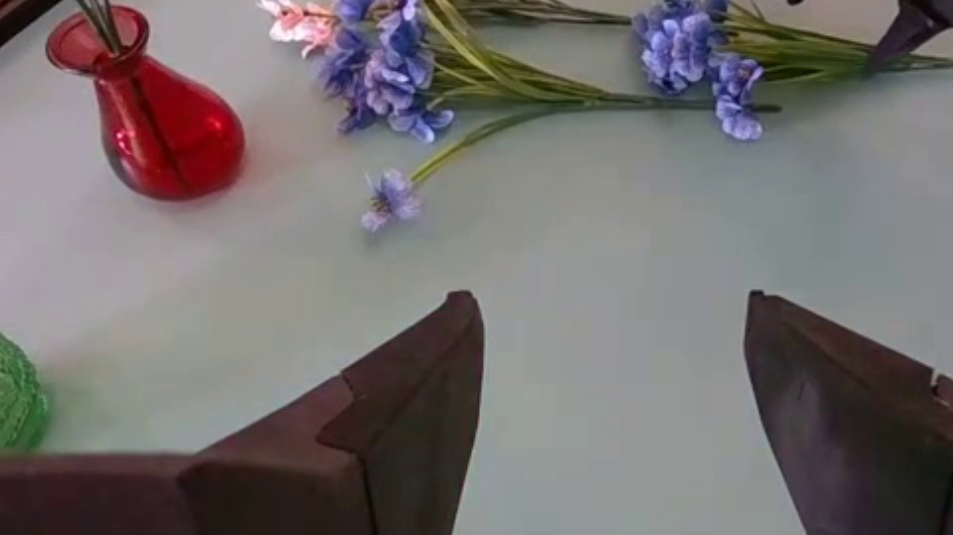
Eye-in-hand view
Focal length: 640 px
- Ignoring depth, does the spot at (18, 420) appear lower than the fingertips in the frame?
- Yes.
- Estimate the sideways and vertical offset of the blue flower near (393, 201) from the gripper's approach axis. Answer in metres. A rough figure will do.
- Move 0.10 m left and 0.06 m down.
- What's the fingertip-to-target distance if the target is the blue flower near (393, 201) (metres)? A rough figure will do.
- Close to 0.25 m.
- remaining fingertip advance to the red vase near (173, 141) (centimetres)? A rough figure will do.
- 23 cm along the approach axis.
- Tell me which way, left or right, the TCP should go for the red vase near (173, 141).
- My answer: left.
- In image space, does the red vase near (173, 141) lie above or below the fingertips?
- The red vase near (173, 141) appears above the fingertips in the picture.
